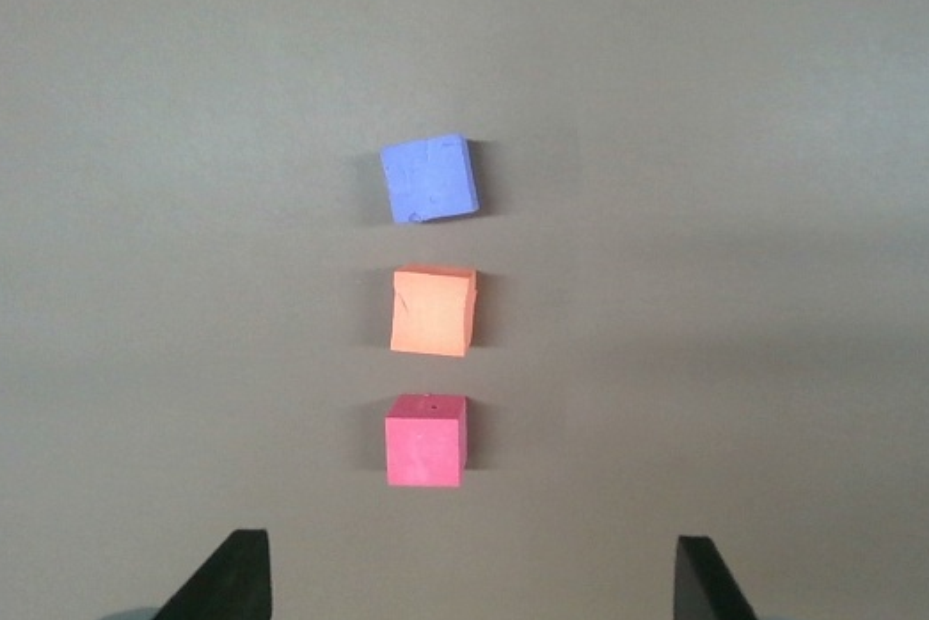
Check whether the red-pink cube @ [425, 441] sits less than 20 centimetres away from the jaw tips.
no
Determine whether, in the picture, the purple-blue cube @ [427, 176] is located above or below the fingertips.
In the picture, the purple-blue cube @ [427, 176] is above the fingertips.
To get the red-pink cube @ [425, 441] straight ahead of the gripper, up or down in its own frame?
Move down.
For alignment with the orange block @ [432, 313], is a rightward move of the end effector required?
no
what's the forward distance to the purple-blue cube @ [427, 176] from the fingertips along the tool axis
Estimated 36.5 centimetres.
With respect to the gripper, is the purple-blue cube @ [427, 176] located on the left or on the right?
The purple-blue cube @ [427, 176]? left.
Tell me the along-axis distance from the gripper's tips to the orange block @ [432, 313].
Approx. 38.2 centimetres.
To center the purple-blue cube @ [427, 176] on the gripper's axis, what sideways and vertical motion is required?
It's 5.8 centimetres left and 13.4 centimetres up.
